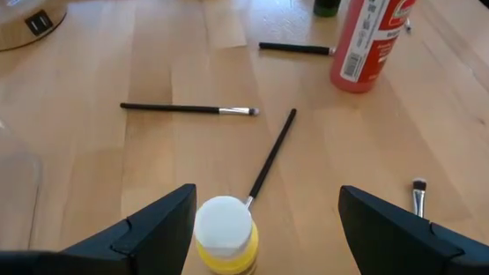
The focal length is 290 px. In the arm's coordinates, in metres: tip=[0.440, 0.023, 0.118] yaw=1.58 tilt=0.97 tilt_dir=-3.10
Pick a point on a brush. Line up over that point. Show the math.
Brush: at (418, 183)
Going straight down, the gripper lands at: (261, 271)
Gap right in the picture: about 0.134 m
Gap up in the picture: about 0.066 m
Picture right, in the arm's axes = (cos(yaw), sin(yaw)) = (cos(1.58), sin(1.58)) = (-0.009, 1.000)
Picture up, in the arm's axes = (-sin(yaw), cos(yaw)) = (-1.000, -0.009)
Move = gap right * picture right + gap up * picture up = 0.134 * (-0.009, 1.000) + 0.066 * (-1.000, -0.009) = (-0.067, 0.133) m
Target = tip + move = (0.440, 0.023) + (-0.067, 0.133) = (0.373, 0.156) m
Length of the move = sqrt((-0.067)^2 + 0.133^2) = 0.149 m
Already lined up (within 0.02 m)? 0.149 >= 0.02, so no
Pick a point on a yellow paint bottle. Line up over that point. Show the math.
Yellow paint bottle: at (226, 238)
Going straight down, the gripper lands at: (261, 271)
Gap right in the picture: about -0.017 m
Gap up in the picture: about -0.007 m (as if seen from straight overhead; perspective puts the point's pixel above the landing spot)
Picture right, in the arm's axes = (cos(yaw), sin(yaw)) = (cos(1.58), sin(1.58)) = (-0.009, 1.000)
Picture up, in the arm's axes = (-sin(yaw), cos(yaw)) = (-1.000, -0.009)
Move = gap right * picture right + gap up * picture up = -0.017 * (-0.009, 1.000) + (-0.007) * (-1.000, -0.009) = (0.007, -0.017) m
Target = tip + move = (0.440, 0.023) + (0.007, -0.017) = (0.447, 0.006) m
Length of the move = sqrt(0.007^2 + (-0.017)^2) = 0.018 m
Already lined up (within 0.02 m)? 0.018 < 0.02, so yes
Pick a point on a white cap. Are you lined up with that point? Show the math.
White cap: at (223, 218)
Going straight down, the gripper lands at: (261, 271)
Gap right in the picture: about -0.019 m
Gap up in the picture: about 0.002 m
Picture right, in the arm's axes = (cos(yaw), sin(yaw)) = (cos(1.58), sin(1.58)) = (-0.009, 1.000)
Picture up, in the arm's axes = (-sin(yaw), cos(yaw)) = (-1.000, -0.009)
Move = gap right * picture right + gap up * picture up = -0.019 * (-0.009, 1.000) + 0.002 * (-1.000, -0.009) = (-0.002, -0.019) m
Target = tip + move = (0.440, 0.023) + (-0.002, -0.019) = (0.438, 0.004) m
Length of the move = sqrt((-0.002)^2 + (-0.019)^2) = 0.019 m
Lined up (within 0.02 m)? 0.019 < 0.02, so yes
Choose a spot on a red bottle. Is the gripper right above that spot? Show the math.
Red bottle: at (381, 3)
Going straight down, the gripper lands at: (261, 271)
Gap right in the picture: about 0.099 m
Gap up in the picture: about 0.171 m
Picture right, in the arm's axes = (cos(yaw), sin(yaw)) = (cos(1.58), sin(1.58)) = (-0.009, 1.000)
Picture up, in the arm's axes = (-sin(yaw), cos(yaw)) = (-1.000, -0.009)
Move = gap right * picture right + gap up * picture up = 0.099 * (-0.009, 1.000) + 0.171 * (-1.000, -0.009) = (-0.172, 0.097) m
Target = tip + move = (0.440, 0.023) + (-0.172, 0.097) = (0.268, 0.120) m
Length of the move = sqrt((-0.172)^2 + 0.097^2) = 0.197 m
Lined up (within 0.02 m)? 0.197 >= 0.02, so no
